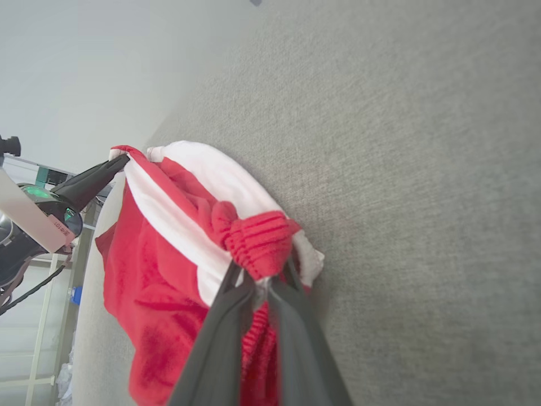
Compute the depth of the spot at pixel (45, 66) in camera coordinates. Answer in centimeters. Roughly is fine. I'd say 61 cm.
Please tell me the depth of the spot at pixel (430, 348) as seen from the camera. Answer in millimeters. About 88 mm from the camera.
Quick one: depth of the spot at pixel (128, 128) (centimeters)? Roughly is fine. It's roughly 80 cm from the lens.
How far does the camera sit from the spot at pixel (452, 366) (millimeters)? The camera is 83 mm from the spot at pixel (452, 366).
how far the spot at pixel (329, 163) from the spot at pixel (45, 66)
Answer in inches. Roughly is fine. My estimate is 30 in.
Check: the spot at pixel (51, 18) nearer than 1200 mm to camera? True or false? true
